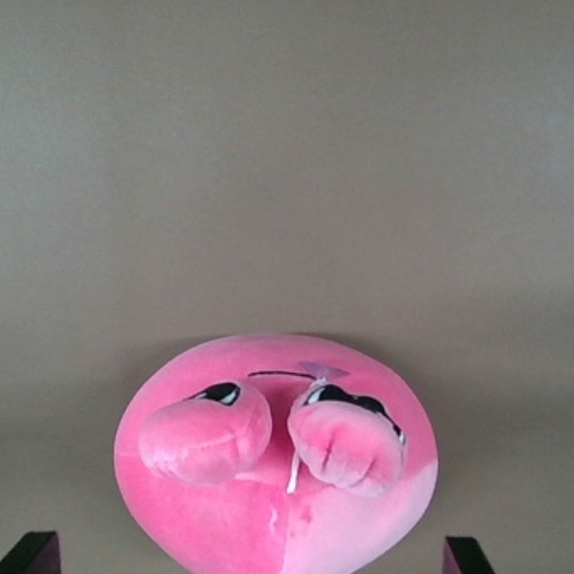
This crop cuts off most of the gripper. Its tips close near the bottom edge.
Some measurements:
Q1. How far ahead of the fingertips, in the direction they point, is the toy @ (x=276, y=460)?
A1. 135 mm.

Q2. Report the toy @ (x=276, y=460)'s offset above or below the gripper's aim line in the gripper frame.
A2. Down by 23 mm.

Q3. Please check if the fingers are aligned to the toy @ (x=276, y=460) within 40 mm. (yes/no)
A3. Yes.

